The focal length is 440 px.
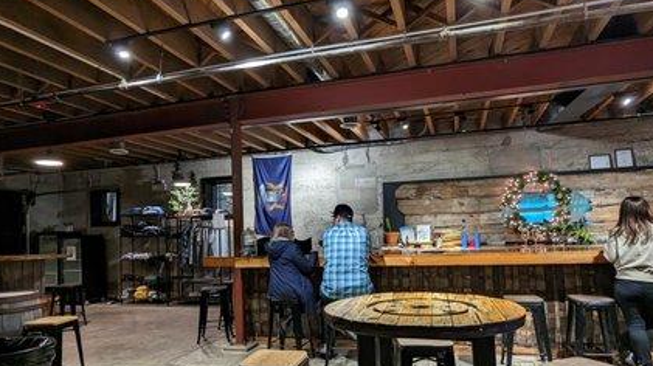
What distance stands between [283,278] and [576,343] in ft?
9.58

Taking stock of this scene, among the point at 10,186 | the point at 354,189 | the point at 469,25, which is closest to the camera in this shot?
the point at 469,25

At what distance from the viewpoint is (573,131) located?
7.91m

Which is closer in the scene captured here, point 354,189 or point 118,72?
point 118,72

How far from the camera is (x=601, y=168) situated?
760 centimetres

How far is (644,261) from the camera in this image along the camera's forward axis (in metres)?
3.75

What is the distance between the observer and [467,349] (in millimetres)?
4848

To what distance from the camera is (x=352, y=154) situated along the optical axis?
9073mm

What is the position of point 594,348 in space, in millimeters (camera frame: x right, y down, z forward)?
(2748, 1693, 4412)

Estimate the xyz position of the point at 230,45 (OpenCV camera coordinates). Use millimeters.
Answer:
(-1023, -1451, 4849)

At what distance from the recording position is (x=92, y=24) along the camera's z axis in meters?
4.23

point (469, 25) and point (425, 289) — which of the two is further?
point (425, 289)

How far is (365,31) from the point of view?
4.82 meters

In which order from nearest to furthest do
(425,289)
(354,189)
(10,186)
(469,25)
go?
(469,25) < (425,289) < (354,189) < (10,186)

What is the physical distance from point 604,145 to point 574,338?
463 cm

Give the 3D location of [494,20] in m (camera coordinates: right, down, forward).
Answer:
(1.41, -1.36, 3.83)

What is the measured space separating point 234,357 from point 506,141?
6.09m

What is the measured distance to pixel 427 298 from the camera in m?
2.71

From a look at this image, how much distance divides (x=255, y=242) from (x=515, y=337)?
10.8 feet

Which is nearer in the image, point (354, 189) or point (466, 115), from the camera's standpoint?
point (466, 115)

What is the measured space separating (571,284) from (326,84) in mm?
3619

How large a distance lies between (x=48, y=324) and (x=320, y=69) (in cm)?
385

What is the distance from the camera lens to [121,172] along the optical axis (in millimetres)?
10750
